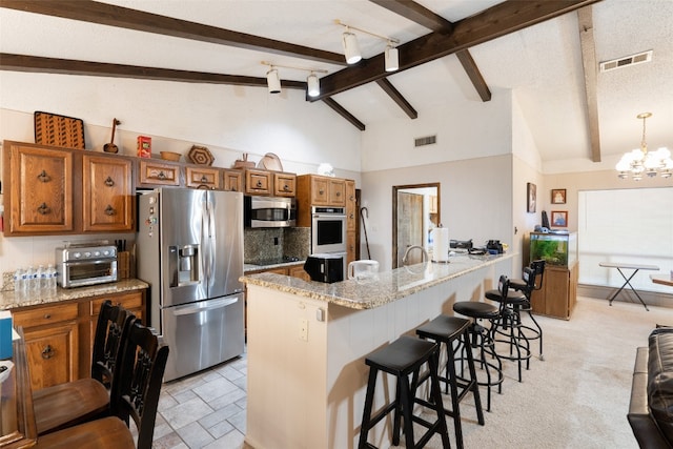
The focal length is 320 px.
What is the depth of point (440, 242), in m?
3.021
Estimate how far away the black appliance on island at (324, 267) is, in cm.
199.2
